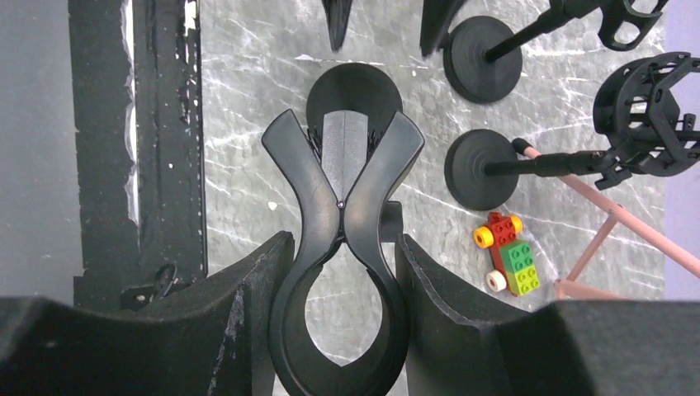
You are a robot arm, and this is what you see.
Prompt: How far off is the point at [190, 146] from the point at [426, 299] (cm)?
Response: about 37.4 centimeters

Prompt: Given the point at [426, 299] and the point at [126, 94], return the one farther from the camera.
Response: the point at [126, 94]

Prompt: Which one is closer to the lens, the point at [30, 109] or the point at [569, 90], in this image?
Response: the point at [30, 109]

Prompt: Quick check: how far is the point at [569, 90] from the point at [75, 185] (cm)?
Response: about 64.2 centimeters

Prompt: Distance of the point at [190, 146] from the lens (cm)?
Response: about 39.0 centimeters

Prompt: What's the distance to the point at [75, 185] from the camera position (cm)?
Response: about 35.8 centimeters

